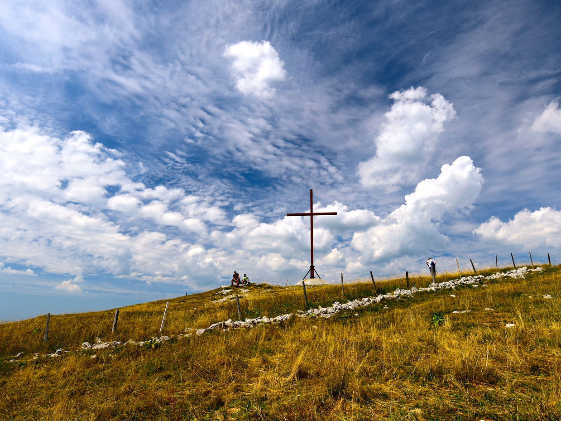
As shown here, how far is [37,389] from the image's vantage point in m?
8.95

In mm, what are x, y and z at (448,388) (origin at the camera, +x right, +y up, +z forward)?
(3454, -3699, 6264)

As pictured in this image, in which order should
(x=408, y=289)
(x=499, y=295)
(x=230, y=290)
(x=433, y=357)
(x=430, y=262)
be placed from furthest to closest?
(x=230, y=290) > (x=430, y=262) > (x=408, y=289) > (x=499, y=295) > (x=433, y=357)

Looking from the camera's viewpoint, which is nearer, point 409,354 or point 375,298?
point 409,354

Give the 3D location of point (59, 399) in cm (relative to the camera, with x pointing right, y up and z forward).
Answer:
(-556, -482, 789)

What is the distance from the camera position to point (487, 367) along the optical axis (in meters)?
6.81

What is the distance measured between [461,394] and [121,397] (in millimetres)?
7692

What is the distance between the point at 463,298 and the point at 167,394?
16286 mm

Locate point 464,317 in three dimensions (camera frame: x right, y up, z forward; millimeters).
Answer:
(7613, -4543, 12758)

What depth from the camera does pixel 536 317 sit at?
36.1ft

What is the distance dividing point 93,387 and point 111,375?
3.02 feet

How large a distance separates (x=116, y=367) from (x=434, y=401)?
9.66 meters

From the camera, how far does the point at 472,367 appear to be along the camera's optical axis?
22.5 feet

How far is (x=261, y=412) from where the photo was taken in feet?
19.8

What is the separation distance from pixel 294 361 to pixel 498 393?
16.5 ft

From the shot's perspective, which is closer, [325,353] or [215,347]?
[325,353]

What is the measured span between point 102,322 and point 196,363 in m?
13.1

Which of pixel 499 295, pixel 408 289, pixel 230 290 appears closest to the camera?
pixel 499 295

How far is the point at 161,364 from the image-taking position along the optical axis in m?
10.3

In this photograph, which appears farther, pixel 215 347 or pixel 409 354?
pixel 215 347

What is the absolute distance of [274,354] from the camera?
1036 centimetres

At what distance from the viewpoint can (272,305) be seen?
22.6 m

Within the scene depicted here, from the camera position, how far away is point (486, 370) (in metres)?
6.72
